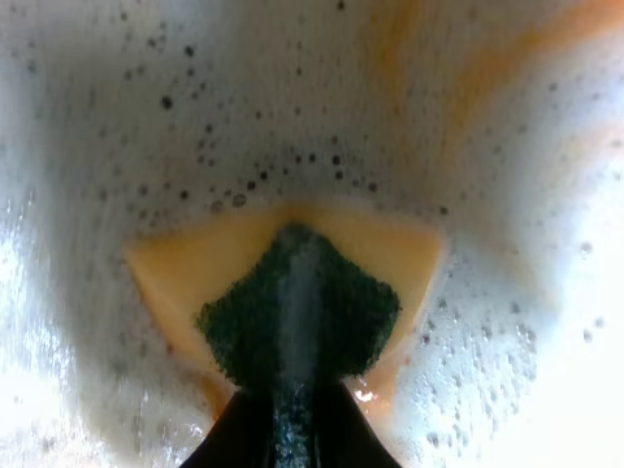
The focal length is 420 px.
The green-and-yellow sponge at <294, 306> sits 3 in from the camera.
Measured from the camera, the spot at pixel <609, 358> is 4 in away.
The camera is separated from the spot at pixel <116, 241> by 3 in.
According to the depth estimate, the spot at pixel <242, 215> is 3 in from the camera.
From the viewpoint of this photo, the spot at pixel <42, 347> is 3 in away.
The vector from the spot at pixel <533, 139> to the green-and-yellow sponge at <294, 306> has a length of 2 in.
